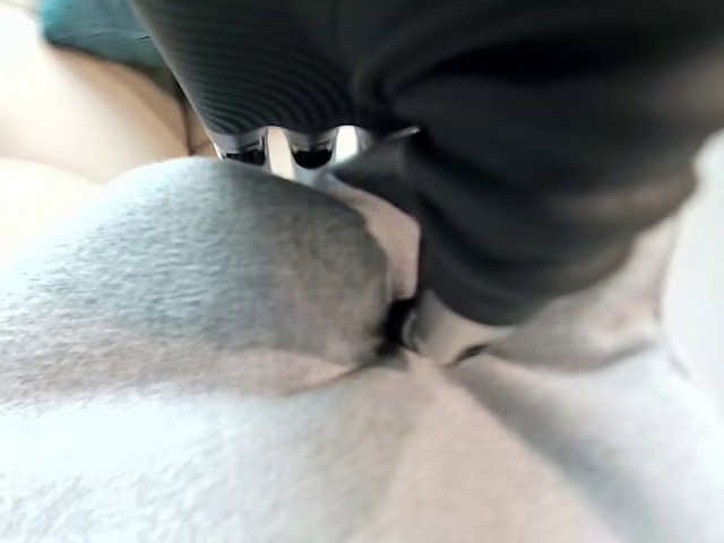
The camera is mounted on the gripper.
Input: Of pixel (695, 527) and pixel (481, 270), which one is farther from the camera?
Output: Pixel (695, 527).
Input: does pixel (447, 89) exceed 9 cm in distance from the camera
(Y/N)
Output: N.
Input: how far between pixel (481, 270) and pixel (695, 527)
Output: Around 10.2 cm.
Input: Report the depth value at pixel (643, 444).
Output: Around 10.4 cm.
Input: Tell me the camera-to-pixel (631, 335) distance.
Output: Around 11.8 cm.
